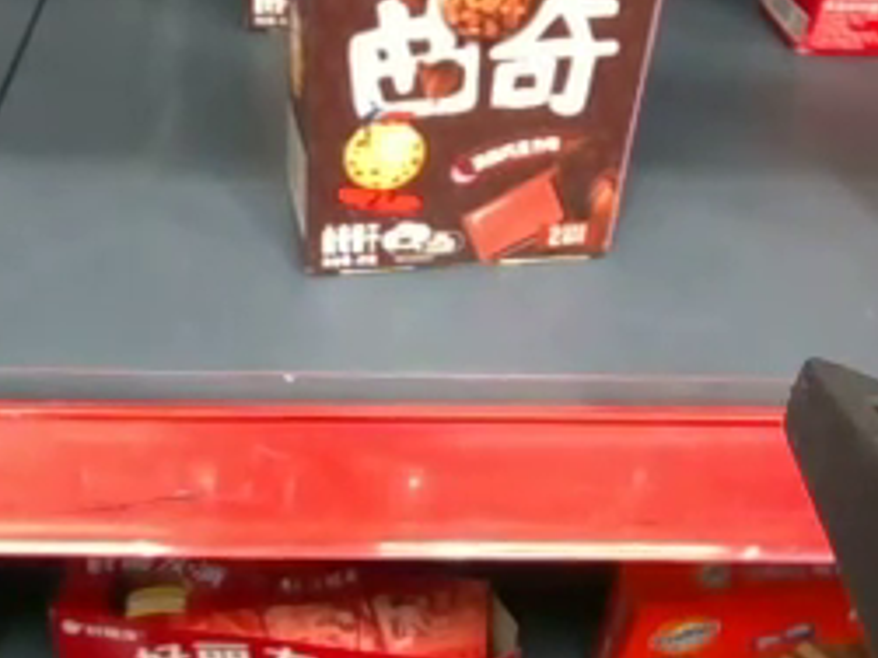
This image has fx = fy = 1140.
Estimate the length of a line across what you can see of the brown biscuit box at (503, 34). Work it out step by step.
Physical span ≈ 9.1 cm
Opposite edges: (293, 32), (653, 36)
Span in the image = √((653 - 293)² + (36 - 32)²) = 360 px
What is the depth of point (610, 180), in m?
0.309
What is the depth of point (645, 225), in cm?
33.8
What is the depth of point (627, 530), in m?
0.286
